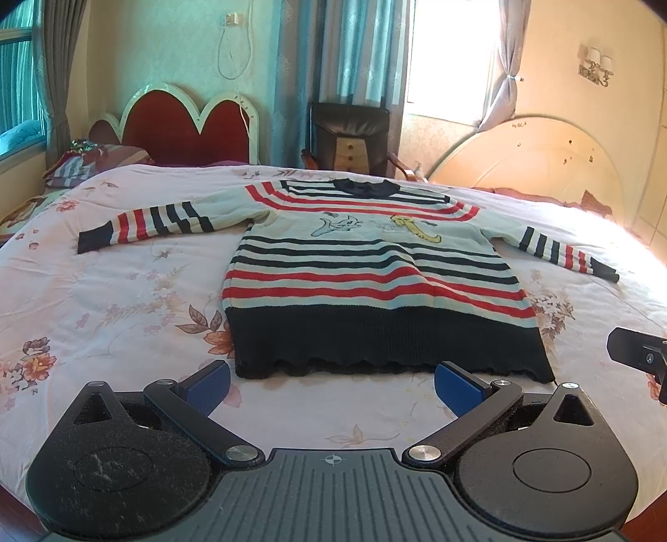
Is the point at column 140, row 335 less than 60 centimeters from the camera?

Yes

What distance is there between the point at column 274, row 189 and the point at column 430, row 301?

45.4 centimeters

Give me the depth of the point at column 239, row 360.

28.0 centimeters

